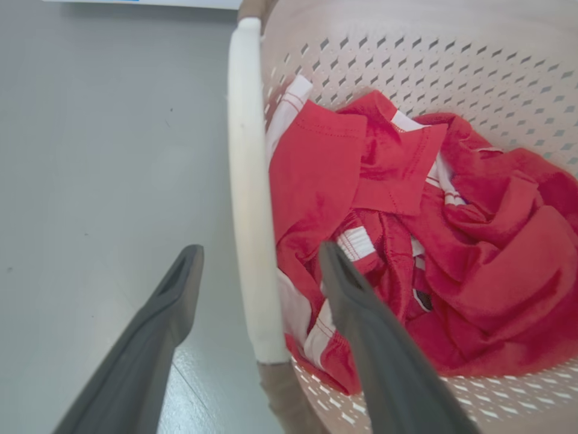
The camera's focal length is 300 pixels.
Behind the spot at x=24, y=419, at a greater camera distance, sits the spot at x=159, y=53, by 3 inches.
In the comparison between the spot at x=51, y=374 and the spot at x=507, y=305, the closer to the camera is the spot at x=51, y=374.
In this image, the depth of the spot at x=288, y=216 is roughly 8 inches.
The distance from the camera to the spot at x=321, y=199 is 8 inches.
As the crow flies, the spot at x=507, y=305 to the spot at x=24, y=419 is 13 inches.
The image puts the spot at x=456, y=36 at a depth of 8 inches.
